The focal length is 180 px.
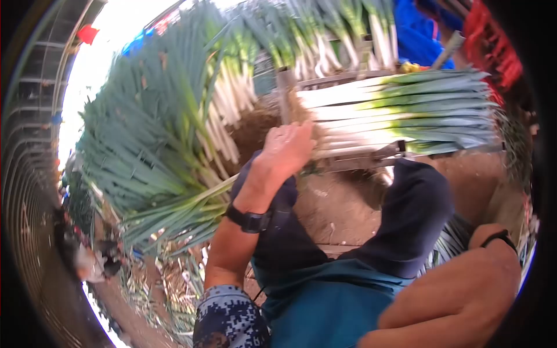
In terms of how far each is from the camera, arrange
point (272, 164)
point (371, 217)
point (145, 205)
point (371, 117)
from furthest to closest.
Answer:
point (145, 205), point (371, 217), point (371, 117), point (272, 164)

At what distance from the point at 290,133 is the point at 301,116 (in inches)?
9.88

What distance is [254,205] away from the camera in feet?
0.899

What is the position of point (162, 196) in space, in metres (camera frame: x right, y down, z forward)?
(-0.536, 0.100, 0.749)

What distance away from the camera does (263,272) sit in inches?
15.25

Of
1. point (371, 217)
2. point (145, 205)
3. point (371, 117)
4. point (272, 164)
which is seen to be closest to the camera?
point (272, 164)

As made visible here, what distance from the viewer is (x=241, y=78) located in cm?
81.8

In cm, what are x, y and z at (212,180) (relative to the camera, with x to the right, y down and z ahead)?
(-29.6, 2.4, 85.3)

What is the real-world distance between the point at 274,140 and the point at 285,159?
0.155ft

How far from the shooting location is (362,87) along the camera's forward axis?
0.485m

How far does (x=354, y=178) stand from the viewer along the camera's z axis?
0.687 meters

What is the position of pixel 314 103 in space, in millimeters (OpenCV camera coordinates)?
(143, -242, 553)

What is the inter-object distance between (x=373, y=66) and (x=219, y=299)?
3.176ft

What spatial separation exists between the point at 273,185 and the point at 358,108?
42.0 centimetres

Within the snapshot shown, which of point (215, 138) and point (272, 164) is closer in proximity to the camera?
point (272, 164)

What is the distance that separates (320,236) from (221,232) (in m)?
0.581

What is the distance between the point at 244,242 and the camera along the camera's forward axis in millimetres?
287

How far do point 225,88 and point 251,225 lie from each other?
0.724 meters

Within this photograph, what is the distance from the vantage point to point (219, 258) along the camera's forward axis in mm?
271

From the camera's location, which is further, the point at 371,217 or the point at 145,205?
the point at 145,205

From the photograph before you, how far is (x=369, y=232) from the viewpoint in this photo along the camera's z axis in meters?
0.682

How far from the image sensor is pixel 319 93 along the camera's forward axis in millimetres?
550

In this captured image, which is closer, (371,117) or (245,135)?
(371,117)
